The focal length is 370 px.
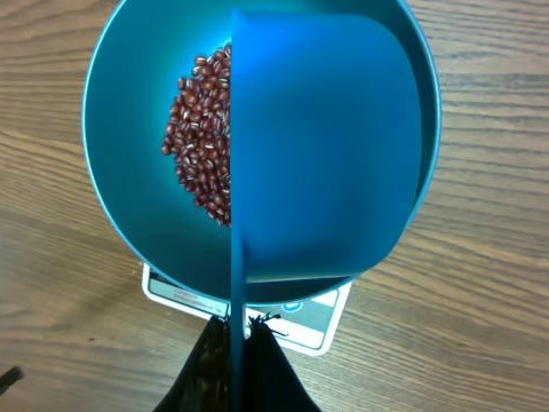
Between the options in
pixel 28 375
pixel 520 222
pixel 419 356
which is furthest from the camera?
pixel 28 375

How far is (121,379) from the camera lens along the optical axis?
0.327m

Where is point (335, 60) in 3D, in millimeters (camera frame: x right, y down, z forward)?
(15, -35, 90)

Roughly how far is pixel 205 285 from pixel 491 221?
0.192m

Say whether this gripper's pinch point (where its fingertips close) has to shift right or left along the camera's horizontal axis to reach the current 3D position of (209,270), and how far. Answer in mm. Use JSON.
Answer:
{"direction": "left", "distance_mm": 28}

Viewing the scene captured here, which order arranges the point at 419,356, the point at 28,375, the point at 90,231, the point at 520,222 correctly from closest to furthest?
the point at 520,222
the point at 419,356
the point at 90,231
the point at 28,375

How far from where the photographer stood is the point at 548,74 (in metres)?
0.233

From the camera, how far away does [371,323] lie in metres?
0.279

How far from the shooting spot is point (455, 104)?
24.4 cm

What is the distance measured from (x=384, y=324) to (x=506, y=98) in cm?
17.0

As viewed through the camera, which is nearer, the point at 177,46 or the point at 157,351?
the point at 177,46

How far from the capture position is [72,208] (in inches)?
11.95

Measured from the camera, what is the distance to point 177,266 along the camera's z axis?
19.2 centimetres

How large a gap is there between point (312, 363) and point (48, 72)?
314 millimetres

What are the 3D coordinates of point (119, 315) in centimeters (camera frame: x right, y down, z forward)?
(-13.6, 9.6, 31.5)

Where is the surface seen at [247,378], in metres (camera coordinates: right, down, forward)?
(-0.005, 0.032, 0.068)

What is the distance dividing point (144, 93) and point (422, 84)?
0.146m

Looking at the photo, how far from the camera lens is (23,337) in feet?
1.109

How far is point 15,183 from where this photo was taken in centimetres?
30.9

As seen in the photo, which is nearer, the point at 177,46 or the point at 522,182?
the point at 177,46

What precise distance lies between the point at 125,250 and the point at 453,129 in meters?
0.261

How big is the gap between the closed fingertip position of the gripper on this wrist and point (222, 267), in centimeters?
11.1

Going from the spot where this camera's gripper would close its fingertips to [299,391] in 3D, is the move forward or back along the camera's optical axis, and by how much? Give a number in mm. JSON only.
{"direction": "back", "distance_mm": 35}

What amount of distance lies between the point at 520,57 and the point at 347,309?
0.648 ft

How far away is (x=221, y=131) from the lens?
0.721ft

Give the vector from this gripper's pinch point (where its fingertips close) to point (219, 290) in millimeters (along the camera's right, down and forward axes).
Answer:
(-21, 8, 92)
